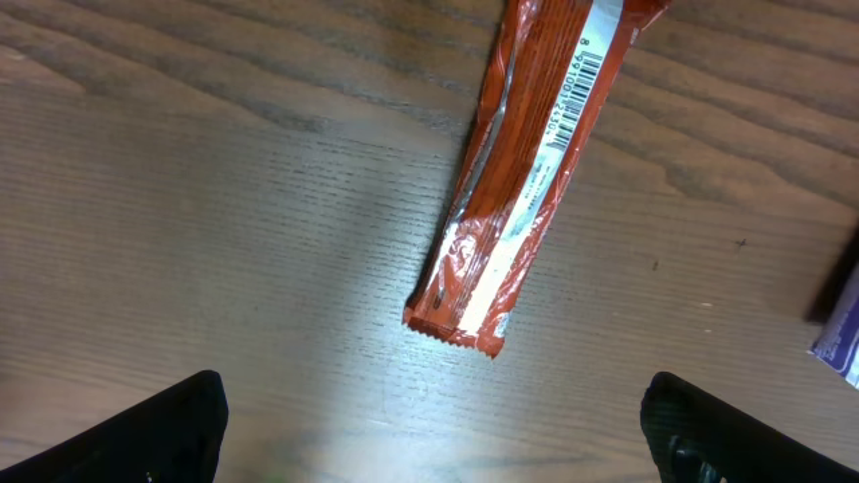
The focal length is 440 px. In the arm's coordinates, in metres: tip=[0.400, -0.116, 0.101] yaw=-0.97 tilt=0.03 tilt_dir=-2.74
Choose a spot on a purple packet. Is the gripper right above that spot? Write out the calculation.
Purple packet: pixel (834, 348)
Going straight down, the gripper lands at: (432, 200)
Error right in the image ≈ 0.194 m
Error up in the image ≈ -0.065 m
Image right, in the arm's axes = (cos(yaw), sin(yaw)) = (cos(-0.97), sin(-0.97)) = (0.565, -0.825)
Image up, in the arm's axes = (-sin(yaw), cos(yaw)) = (0.825, 0.565)
Move = error right · image right + error up · image up = 0.194 · (0.565, -0.825) + (-0.065) · (0.825, 0.565) = (0.056, -0.197) m
Target = tip + move = (0.400, -0.116) + (0.056, -0.197) = (0.456, -0.313) m
Length of the move = √(0.056² + (-0.197)²) = 0.205 m
Lined up (within 0.02 m)? 0.205 ≥ 0.02, so no
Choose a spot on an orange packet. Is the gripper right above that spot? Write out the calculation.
Orange packet: pixel (565, 38)
Going straight down, the gripper lands at: (432, 200)
Error right in the image ≈ 0.041 m
Error up in the image ≈ 0.068 m
Image right, in the arm's axes = (cos(yaw), sin(yaw)) = (cos(-0.97), sin(-0.97)) = (0.565, -0.825)
Image up, in the arm's axes = (-sin(yaw), cos(yaw)) = (0.825, 0.565)
Move = error right · image right + error up · image up = 0.041 · (0.565, -0.825) + 0.068 · (0.825, 0.565) = (0.079, 0.005) m
Target = tip + move = (0.400, -0.116) + (0.079, 0.005) = (0.479, -0.111) m
Length of the move = √(0.079² + 0.005²) = 0.079 m
Lined up (within 0.02 m)? 0.079 ≥ 0.02, so no
